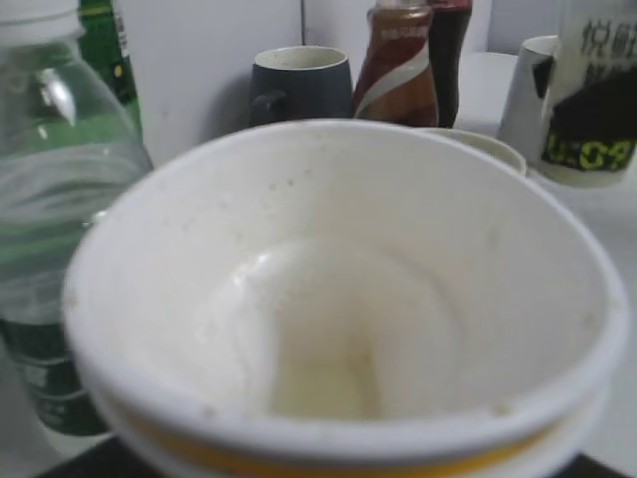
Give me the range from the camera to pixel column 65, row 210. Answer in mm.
137 mm
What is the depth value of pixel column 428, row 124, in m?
0.297 m
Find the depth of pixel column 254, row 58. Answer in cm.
44.1 cm
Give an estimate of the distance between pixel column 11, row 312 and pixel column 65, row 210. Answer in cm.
3.7 cm
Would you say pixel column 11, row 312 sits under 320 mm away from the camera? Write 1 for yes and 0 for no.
1
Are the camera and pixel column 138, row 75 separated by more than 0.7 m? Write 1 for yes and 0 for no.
0
